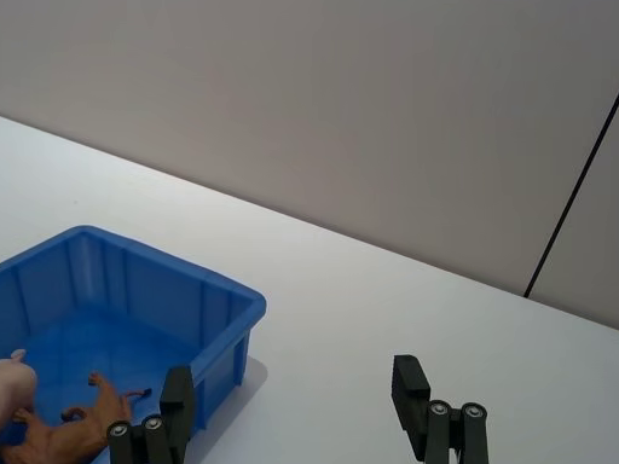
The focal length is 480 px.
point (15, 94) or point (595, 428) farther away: point (15, 94)
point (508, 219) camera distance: 490 millimetres
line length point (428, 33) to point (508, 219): 196 millimetres
